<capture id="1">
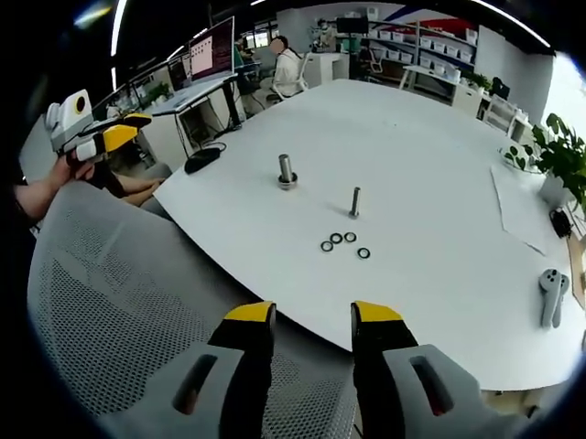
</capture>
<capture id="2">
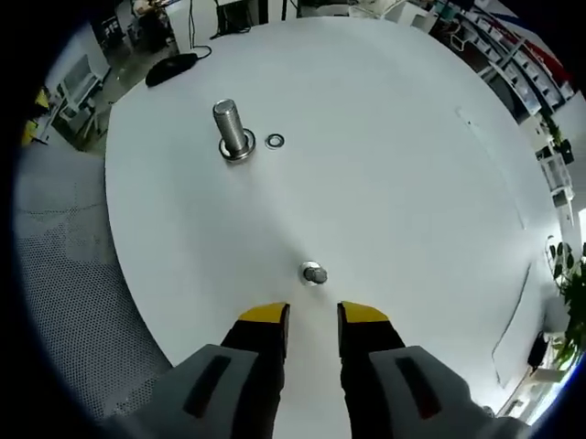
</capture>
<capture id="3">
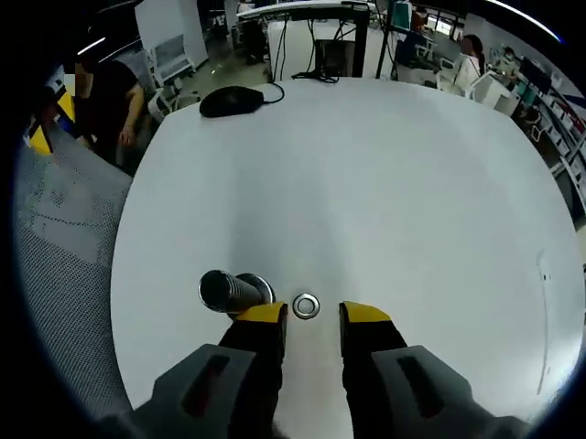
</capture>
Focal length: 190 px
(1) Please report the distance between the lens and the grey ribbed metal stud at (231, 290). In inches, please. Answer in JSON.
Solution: {"estimate_in": 3.0}
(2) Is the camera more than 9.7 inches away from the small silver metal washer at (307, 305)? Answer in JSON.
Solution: {"estimate": false}
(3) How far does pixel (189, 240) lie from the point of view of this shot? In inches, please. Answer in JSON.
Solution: {"estimate_in": 6.5}
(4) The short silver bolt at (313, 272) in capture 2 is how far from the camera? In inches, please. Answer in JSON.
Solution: {"estimate_in": 6.3}
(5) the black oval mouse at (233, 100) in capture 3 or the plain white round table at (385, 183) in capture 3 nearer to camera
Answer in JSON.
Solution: {"estimate": "plain white round table"}
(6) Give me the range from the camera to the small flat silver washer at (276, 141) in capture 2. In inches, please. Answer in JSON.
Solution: {"estimate_in": 7.6}
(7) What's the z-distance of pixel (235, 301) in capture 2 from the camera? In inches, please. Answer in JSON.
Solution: {"estimate_in": 6.1}
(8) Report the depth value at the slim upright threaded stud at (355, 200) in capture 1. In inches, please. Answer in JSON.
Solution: {"estimate_in": 11.0}
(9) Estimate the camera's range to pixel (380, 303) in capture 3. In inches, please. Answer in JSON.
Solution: {"estimate_in": 5.1}
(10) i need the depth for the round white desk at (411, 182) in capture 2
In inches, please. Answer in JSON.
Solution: {"estimate_in": 7.5}
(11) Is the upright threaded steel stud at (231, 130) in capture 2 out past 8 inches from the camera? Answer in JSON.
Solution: {"estimate": false}
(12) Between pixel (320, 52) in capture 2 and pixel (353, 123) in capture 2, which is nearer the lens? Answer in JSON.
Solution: {"estimate": "pixel (353, 123) in capture 2"}
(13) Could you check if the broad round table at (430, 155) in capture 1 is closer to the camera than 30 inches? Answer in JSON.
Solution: {"estimate": true}
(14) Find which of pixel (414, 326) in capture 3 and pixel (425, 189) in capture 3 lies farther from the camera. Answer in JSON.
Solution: {"estimate": "pixel (425, 189) in capture 3"}
